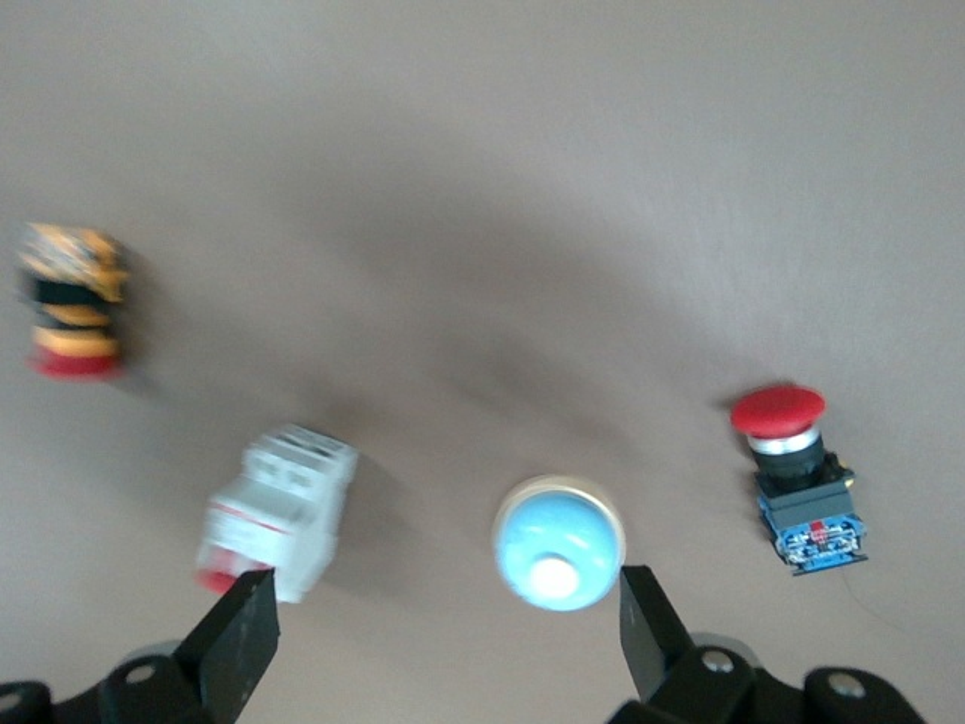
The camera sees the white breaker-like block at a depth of 26.3cm.
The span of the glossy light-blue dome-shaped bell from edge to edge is 6.4cm.
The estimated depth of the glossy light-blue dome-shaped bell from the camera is 27.0cm.
